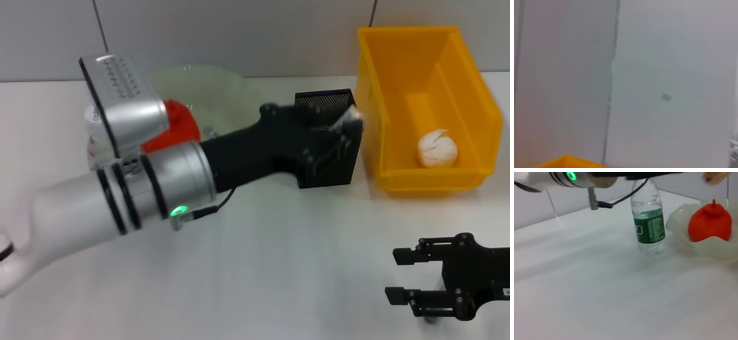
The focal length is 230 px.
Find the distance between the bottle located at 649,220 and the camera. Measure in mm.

Approximately 430 millimetres.

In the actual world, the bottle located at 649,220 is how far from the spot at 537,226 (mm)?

Approximately 485 millimetres.

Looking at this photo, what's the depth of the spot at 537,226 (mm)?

Approximately 773 millimetres.

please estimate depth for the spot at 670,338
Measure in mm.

Approximately 286 millimetres.

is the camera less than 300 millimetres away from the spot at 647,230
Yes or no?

No.

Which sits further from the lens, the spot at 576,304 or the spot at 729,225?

The spot at 729,225.

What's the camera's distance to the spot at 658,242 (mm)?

Approximately 456 millimetres.

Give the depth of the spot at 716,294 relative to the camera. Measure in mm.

Approximately 339 millimetres.

